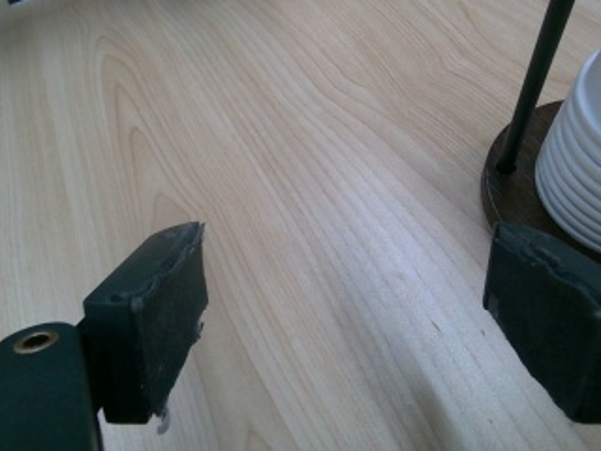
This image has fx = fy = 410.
the depth at the spot at pixel (162,36), in millimeters?
299 mm
the depth at the spot at pixel (128,194), in millimeters?
222 mm
the depth at the spot at pixel (440,305), in millimeters?
162 mm
the depth at the spot at pixel (256,211), in millimeters?
202 mm
the depth at the spot at pixel (248,235), in millimeters?
195 mm
the depth at the spot at pixel (314,294), in millimeters?
174 mm
How far do you reckon the spot at pixel (536,205) is from the spot at pixel (256,211), in millimeters?
124 mm
what depth is the spot at pixel (536,205) at
[millimeters]
164 mm
